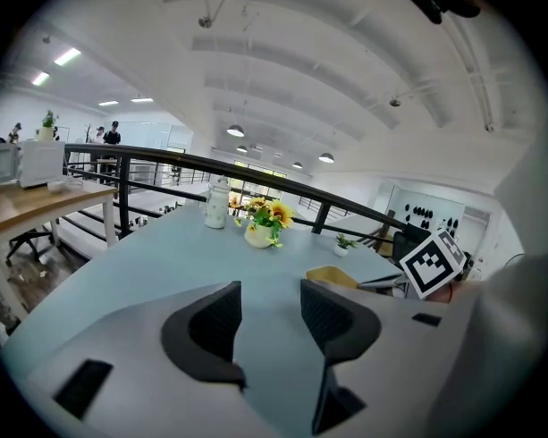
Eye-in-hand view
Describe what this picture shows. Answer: A wide-angle view from a gripper over a pale table holding a pot of yellow flowers, a light-colored jar, a small plant and a tan container, with a black railing and a large white room behind.
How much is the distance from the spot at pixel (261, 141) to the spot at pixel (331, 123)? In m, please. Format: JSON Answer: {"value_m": 3.06}
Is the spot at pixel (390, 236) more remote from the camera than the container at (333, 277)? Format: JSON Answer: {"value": true}
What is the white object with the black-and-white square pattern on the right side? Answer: It is a cube-like block with a printed visual marker on its face.
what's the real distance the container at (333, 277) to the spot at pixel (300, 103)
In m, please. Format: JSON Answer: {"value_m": 4.41}
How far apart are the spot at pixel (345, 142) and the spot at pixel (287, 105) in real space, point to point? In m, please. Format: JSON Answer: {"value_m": 2.40}
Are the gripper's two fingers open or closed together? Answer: Open, with a gap between them
